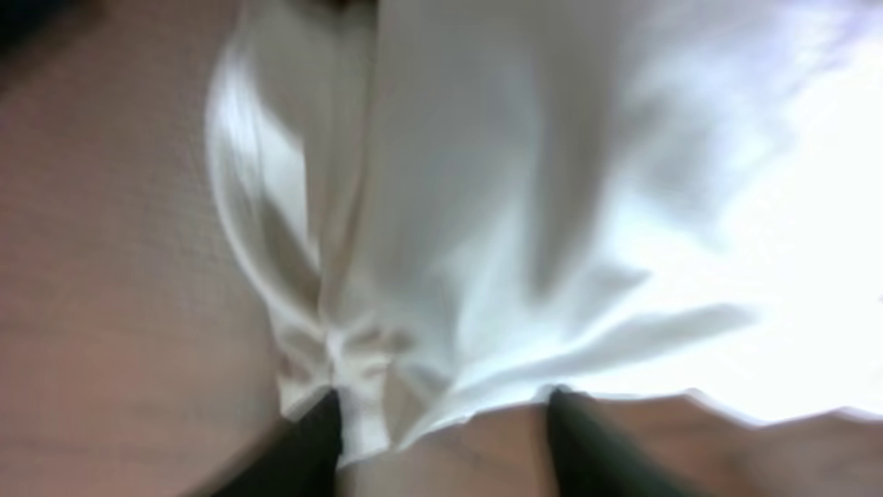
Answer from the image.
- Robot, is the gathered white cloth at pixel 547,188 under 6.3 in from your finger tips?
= yes
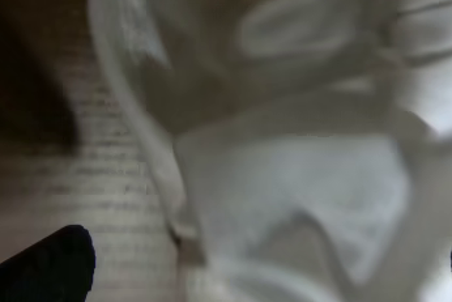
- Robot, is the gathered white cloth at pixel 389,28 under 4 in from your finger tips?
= yes
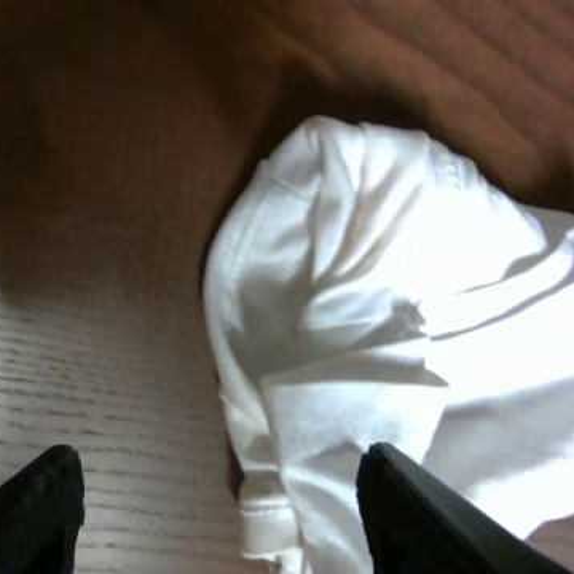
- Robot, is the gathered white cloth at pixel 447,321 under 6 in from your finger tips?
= yes
